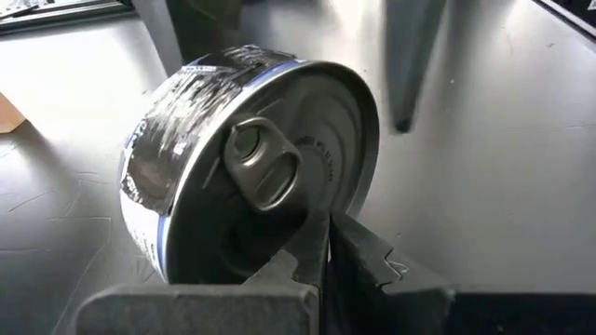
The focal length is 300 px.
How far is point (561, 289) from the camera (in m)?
0.103
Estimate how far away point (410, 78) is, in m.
0.066
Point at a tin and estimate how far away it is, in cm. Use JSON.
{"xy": [251, 147], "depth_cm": 8.5}
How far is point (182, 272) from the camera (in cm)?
7.9
